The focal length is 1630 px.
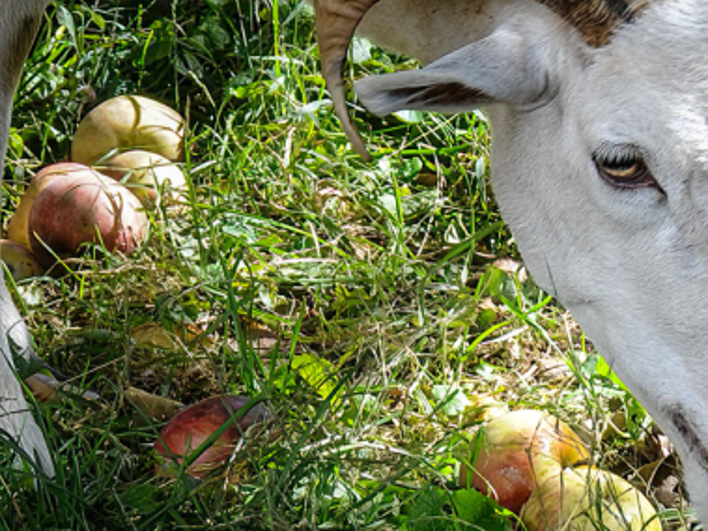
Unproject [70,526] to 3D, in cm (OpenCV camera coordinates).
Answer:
(-55, 50, 313)

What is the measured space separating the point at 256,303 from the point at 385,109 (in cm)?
129

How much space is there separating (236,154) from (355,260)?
0.55 m

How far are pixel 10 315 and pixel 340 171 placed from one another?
1.03 metres

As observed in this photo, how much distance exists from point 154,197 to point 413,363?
89 cm

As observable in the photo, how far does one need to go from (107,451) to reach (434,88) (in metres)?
1.14

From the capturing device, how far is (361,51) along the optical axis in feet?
14.6

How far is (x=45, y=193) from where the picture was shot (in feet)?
13.6

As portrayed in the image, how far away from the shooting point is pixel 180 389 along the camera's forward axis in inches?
151

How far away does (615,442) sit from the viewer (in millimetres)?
3645

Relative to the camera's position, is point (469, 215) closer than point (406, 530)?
No

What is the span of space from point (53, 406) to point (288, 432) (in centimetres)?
56

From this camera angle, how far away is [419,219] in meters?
4.35

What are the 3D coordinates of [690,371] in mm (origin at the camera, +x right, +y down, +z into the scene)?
(583, 183, 2826)

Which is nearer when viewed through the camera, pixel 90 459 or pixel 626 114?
pixel 626 114

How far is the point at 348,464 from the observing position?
3467 millimetres

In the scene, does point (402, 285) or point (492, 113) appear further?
point (402, 285)

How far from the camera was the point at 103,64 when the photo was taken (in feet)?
15.7

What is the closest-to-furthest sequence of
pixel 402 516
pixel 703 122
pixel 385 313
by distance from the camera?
1. pixel 703 122
2. pixel 402 516
3. pixel 385 313

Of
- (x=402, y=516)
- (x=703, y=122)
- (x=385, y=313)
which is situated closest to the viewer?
(x=703, y=122)

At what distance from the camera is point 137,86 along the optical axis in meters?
4.79

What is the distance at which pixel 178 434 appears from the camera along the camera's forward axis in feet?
11.1

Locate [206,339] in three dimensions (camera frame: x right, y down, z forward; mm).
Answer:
(-358, 179, 3933)
